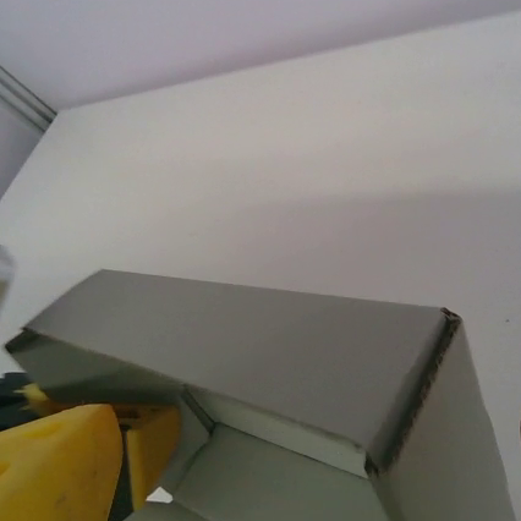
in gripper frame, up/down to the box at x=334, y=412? up by 0.001 meters
